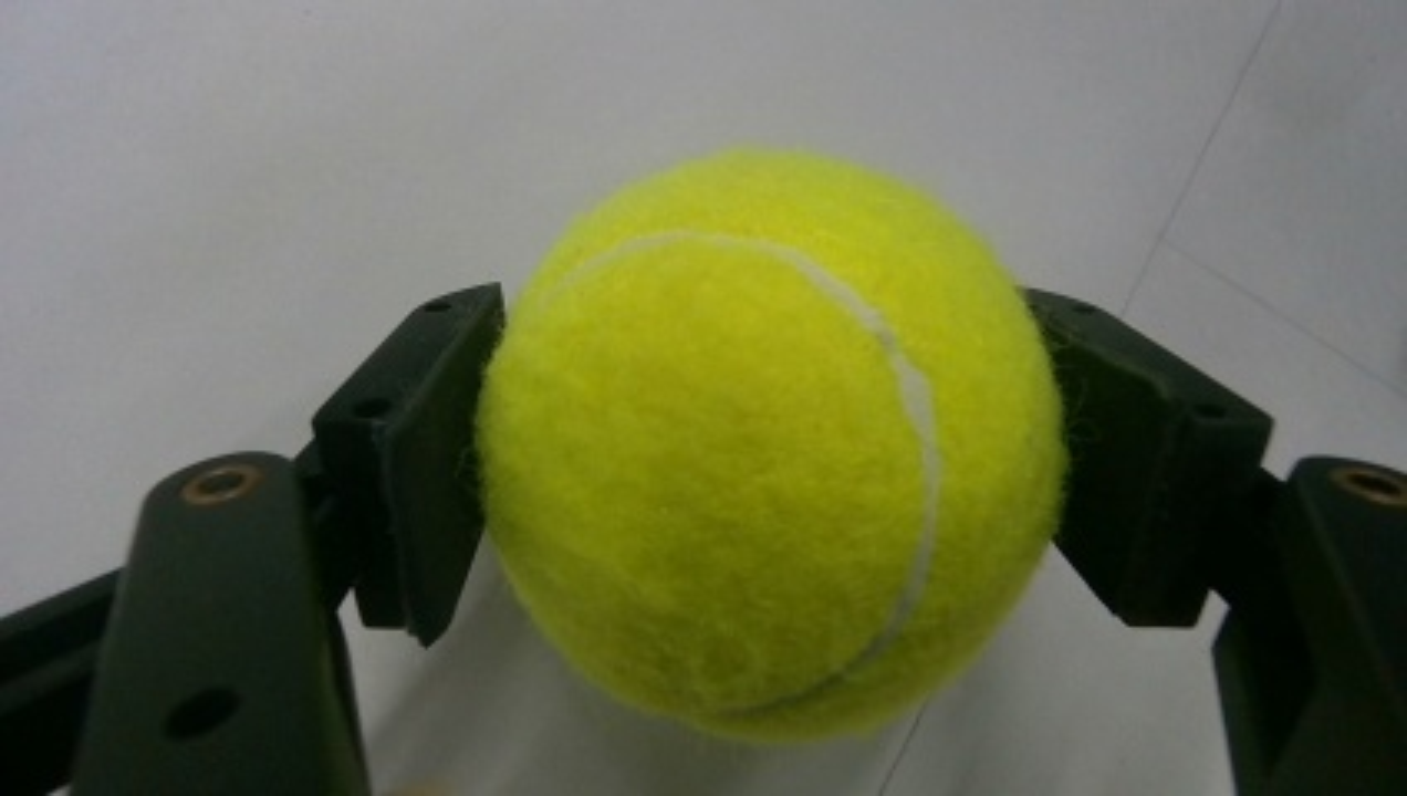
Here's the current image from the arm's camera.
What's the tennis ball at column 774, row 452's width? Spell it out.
Five centimetres
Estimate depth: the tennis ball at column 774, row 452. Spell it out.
Five centimetres
